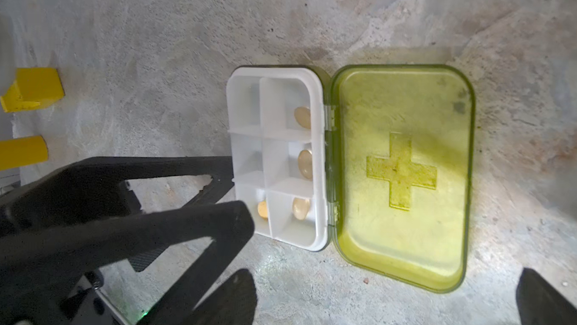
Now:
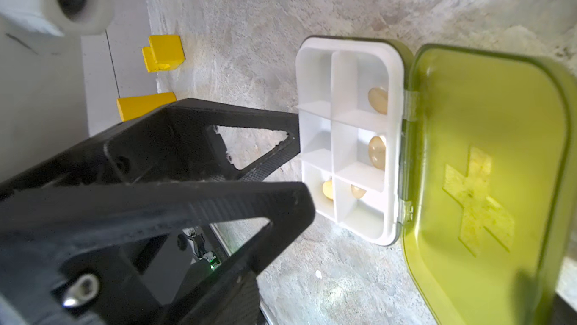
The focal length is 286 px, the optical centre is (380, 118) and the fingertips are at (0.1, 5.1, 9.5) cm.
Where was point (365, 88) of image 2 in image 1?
[291, 108]
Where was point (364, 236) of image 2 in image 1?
[298, 246]
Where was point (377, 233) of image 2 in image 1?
[310, 240]
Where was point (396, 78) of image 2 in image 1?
[316, 96]
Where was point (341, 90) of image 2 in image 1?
[270, 112]
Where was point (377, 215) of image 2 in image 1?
[309, 225]
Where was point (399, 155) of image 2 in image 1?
[324, 162]
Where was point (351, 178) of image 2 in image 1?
[285, 190]
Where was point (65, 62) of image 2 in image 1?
out of view
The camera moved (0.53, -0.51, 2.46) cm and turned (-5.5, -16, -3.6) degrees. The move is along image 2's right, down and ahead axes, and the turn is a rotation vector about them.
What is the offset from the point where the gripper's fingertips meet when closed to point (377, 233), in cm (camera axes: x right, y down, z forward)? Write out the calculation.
Same point in image 1: (310, 240)
Lens distortion: small, but non-square pixels can throw off triangulation
Depth: about 15.4 cm
Right of the camera: about -0.2 cm
Down from the camera: about 5.8 cm
From the fingertips = (right, down, depth) - fingertips = (-0.2, 5.8, 15.4) - (0.1, 5.1, 9.5) = (-0.3, 0.7, 5.9) cm
Between the fingers? no
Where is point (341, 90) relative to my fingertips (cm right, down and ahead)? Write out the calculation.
Same point in image 1: (270, 112)
Lens distortion: small
With the camera's turn undone = (270, 112) rotated by (5.5, 16, 3.6) degrees = (356, 81)
Shift in x = 356 - 341 = 15 px
Pixels from centre = 356 - 380 = -24 px
Depth = (focal length * move right - pixels from centre * move ahead) / shift = (286 * 0.53 - (-24) * 2.46) / 15 = (151.58 - (-59.04)) / 15 = 210.62 / 15 = 14.0 cm
Right of the camera = (x - centre x) * depth / focal length = (341 - 380) * 14.0 / 286 = -1.9 cm
Down from the camera = (y - centre y) * depth / focal length = (90 - 118) * 14.0 / 286 = -1.4 cm
From the fingertips = (right, down, depth) - fingertips = (-1.9, -1.4, 14.0) - (0.1, 5.1, 9.5) = (-2.0, -6.5, 4.5) cm
Between the fingers? no
